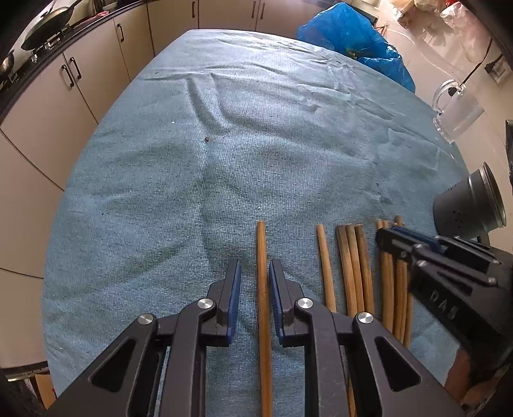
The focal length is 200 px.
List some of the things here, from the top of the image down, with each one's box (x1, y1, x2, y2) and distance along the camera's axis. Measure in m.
wooden chopstick: [376, 220, 394, 333]; 0.139 m
wooden chopstick: [256, 221, 273, 417]; 0.106 m
wooden chopstick: [316, 224, 337, 312]; 0.125 m
wooden chopstick: [355, 224, 375, 315]; 0.141 m
wooden chopstick: [345, 224, 365, 312]; 0.145 m
wooden chopstick: [336, 226, 357, 417]; 0.137 m

